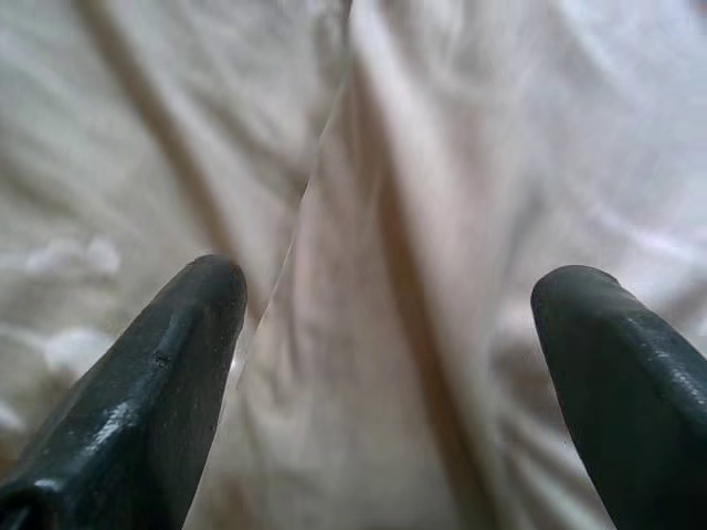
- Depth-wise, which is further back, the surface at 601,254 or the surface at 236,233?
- the surface at 236,233
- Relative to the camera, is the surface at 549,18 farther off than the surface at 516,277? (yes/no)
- yes
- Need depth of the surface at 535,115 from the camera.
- 13.4 cm
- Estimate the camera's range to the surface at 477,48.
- 14.6 cm
